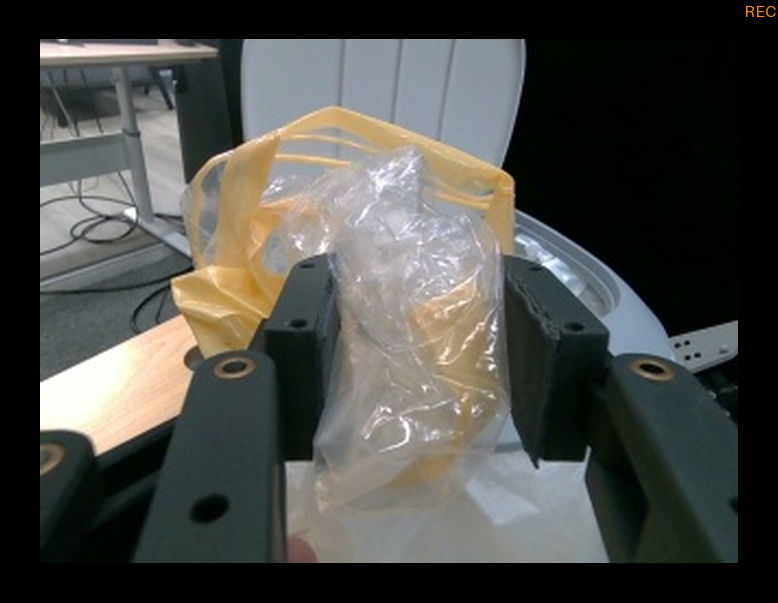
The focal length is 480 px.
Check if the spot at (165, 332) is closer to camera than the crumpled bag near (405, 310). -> Nope.
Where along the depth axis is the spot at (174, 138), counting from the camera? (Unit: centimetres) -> 280.4
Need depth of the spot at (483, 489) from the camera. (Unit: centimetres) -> 16.0
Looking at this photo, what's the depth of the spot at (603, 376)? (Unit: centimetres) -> 8.0
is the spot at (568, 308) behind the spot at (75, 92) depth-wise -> Nope.
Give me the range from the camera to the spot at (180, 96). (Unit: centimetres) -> 187.4
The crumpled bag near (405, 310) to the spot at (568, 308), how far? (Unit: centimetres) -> 3.3
